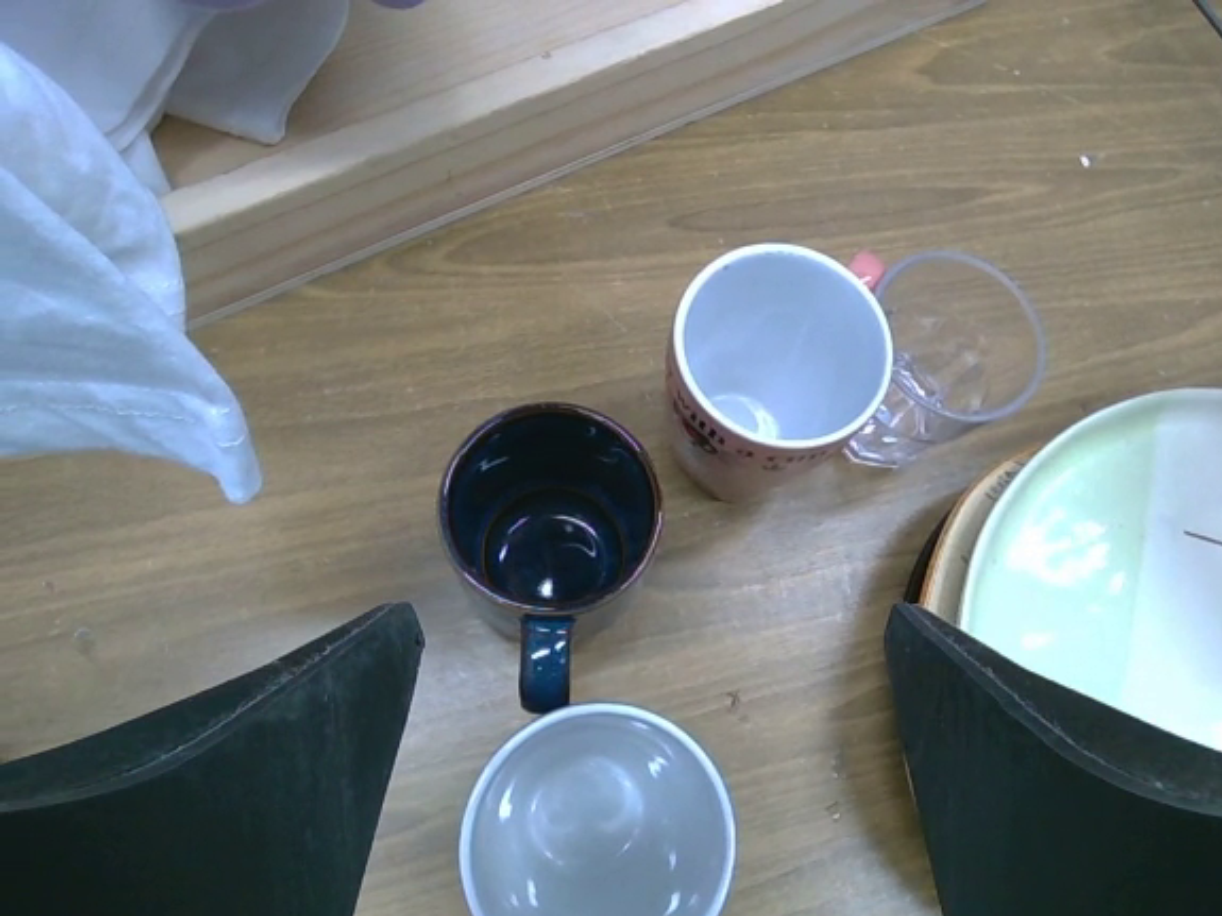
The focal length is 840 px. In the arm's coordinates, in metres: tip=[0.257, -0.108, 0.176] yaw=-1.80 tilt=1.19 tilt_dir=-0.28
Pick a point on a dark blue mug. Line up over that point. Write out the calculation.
Dark blue mug: pixel (551, 506)
Going straight down, the gripper lands at: (605, 709)
Gap right in the image ≈ -0.022 m
Gap up in the image ≈ 0.069 m
Image right, in the arm's axes = (cos(yaw), sin(yaw)) = (cos(-1.80), sin(-1.80)) = (-0.227, -0.974)
Image up, in the arm's axes = (-sin(yaw), cos(yaw)) = (0.974, -0.227)
Move = gap right × image right + gap up × image up = -0.022 × (-0.227, -0.974) + 0.069 × (0.974, -0.227) = (0.072, 0.006) m
Target = tip + move = (0.257, -0.108) + (0.072, 0.006) = (0.329, -0.102) m
Length of the move = √(0.072² + 0.006²) = 0.072 m
Lined up before the move (within 0.02 m)? 0.072 ≥ 0.02, so no
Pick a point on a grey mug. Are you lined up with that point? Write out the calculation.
Grey mug: pixel (598, 846)
Going straight down, the gripper lands at: (605, 709)
Gap right in the image ≈ -0.001 m
Gap up in the image ≈ -0.047 m
Image right, in the arm's axes = (cos(yaw), sin(yaw)) = (cos(-1.80), sin(-1.80)) = (-0.227, -0.974)
Image up, in the arm's axes = (-sin(yaw), cos(yaw)) = (0.974, -0.227)
Move = gap right × image right + gap up × image up = -0.001 × (-0.227, -0.974) + (-0.047) × (0.974, -0.227) = (-0.046, 0.012) m
Target = tip + move = (0.257, -0.108) + (-0.046, 0.012) = (0.211, -0.096) m
Length of the move = √((-0.046)² + 0.012²) = 0.048 m
Lined up (within 0.02 m)? 0.048 ≥ 0.02, so no
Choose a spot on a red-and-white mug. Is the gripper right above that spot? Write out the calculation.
Red-and-white mug: pixel (778, 366)
Going straight down, the gripper lands at: (605, 709)
Gap right in the image ≈ 0.058 m
Gap up in the image ≈ 0.121 m
Image right, in the arm's axes = (cos(yaw), sin(yaw)) = (cos(-1.80), sin(-1.80)) = (-0.227, -0.974)
Image up, in the arm's axes = (-sin(yaw), cos(yaw)) = (0.974, -0.227)
Move = gap right × image right + gap up × image up = 0.058 × (-0.227, -0.974) + 0.121 × (0.974, -0.227) = (0.105, -0.084) m
Target = tip + move = (0.257, -0.108) + (0.105, -0.084) = (0.362, -0.192) m
Length of the move = √(0.105² + (-0.084)²) = 0.134 m
Lined up (within 0.02 m)? 0.134 ≥ 0.02, so no
